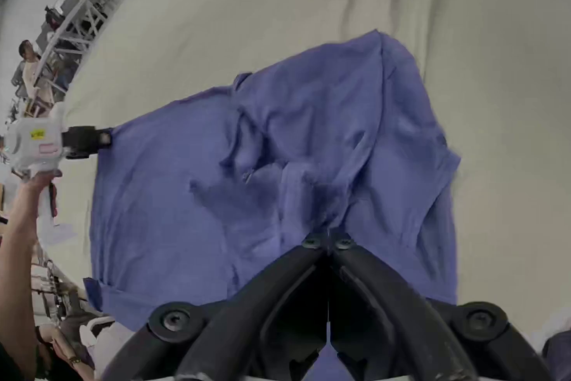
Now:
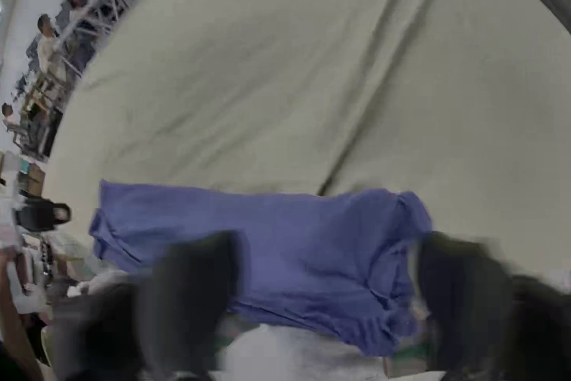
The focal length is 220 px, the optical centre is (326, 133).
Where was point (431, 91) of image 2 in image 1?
[476, 85]
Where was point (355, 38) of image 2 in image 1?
[364, 18]
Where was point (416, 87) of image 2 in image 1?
[456, 81]
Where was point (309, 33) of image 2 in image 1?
[301, 17]
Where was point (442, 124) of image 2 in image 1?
[494, 132]
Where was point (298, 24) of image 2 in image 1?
[286, 7]
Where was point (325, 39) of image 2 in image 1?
[324, 23]
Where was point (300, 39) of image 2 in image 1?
[290, 26]
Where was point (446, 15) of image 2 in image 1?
out of view
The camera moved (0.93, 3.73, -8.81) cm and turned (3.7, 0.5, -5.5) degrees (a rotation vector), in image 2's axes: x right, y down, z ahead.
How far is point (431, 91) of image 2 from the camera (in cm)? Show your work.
In image 1: (476, 85)
Lens distortion: too large to triangulate
Depth by eye: about 28.4 cm
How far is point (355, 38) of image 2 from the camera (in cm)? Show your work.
In image 1: (364, 18)
Lens distortion: too large to triangulate
Depth by eye: about 35.1 cm
